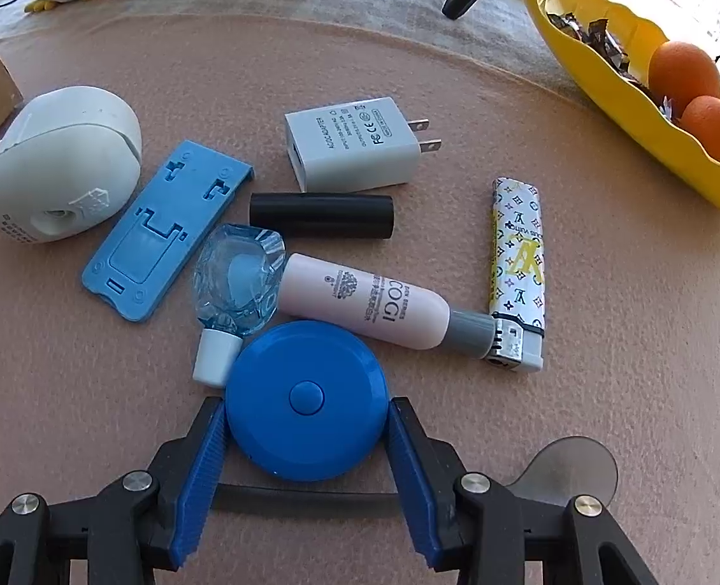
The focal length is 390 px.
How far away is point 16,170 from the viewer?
9.3 centimetres

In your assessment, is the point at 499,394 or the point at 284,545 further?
the point at 499,394

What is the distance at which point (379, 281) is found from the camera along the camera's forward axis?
0.123 metres

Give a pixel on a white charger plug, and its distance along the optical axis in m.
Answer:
[348,143], 0.139 m

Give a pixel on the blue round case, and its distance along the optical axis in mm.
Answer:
(307,401), 109 mm

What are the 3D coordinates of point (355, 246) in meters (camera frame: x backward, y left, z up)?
(-0.147, 0.002, 0.017)

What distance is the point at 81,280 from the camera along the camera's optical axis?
0.419 ft

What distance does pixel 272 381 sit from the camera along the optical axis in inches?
4.34

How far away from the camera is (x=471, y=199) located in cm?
16.4

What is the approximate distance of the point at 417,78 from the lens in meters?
0.195

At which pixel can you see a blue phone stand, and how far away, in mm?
(157,239), 133 mm

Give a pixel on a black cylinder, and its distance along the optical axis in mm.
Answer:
(323, 216), 137 mm

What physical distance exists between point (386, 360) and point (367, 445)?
3.2cm

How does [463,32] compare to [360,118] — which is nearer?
[360,118]

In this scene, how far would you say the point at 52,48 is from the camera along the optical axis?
19.1 centimetres

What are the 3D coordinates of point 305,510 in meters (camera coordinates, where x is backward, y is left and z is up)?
(-0.110, 0.015, -0.069)

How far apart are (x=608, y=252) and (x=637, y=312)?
3.2cm

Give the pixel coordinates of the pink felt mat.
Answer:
(654,351)

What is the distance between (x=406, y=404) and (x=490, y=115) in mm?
161

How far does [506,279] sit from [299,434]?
91mm

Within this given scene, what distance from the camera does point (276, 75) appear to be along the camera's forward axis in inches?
7.21

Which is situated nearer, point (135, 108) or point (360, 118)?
point (360, 118)

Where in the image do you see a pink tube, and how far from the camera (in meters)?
(361, 303), 0.119 meters
